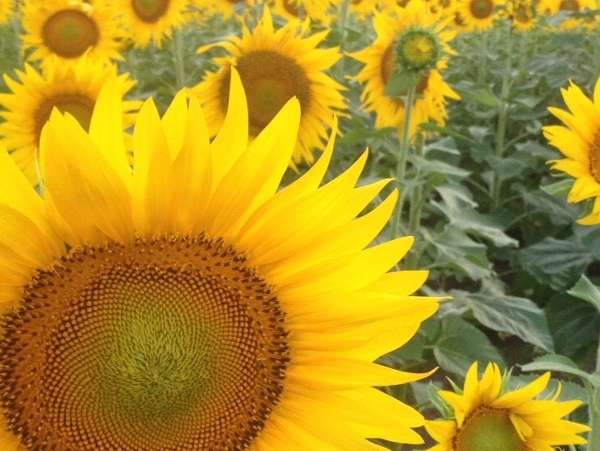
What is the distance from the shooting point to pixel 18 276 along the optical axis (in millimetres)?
1015

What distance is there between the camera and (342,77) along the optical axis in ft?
14.0

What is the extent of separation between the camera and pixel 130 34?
458 centimetres

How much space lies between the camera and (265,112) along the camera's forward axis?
283cm

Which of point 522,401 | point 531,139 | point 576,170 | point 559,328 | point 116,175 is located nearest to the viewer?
point 116,175

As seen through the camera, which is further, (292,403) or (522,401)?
(522,401)

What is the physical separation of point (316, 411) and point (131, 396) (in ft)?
0.71

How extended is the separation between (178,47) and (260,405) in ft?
11.1

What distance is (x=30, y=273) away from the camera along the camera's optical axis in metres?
1.02

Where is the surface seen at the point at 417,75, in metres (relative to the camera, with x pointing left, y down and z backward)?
(-0.36, -0.46, -2.87)

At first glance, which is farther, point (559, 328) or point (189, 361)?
point (559, 328)

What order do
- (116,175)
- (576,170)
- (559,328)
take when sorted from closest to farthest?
(116,175), (576,170), (559,328)

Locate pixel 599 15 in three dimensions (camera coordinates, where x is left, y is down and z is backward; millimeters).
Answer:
(-2086, -1469, -6402)

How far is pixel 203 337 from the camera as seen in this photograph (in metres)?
1.05

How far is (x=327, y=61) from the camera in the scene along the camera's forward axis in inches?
113

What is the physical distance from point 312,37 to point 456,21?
422cm

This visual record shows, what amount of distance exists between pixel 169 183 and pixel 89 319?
0.54ft

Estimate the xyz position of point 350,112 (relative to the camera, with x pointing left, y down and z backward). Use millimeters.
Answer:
(-211, -463, -3866)

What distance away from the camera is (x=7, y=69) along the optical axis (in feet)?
14.6

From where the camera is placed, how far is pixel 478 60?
5955 mm

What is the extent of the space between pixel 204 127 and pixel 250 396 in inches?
12.1

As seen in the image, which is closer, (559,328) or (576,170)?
(576,170)

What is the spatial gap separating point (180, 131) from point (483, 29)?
19.1ft
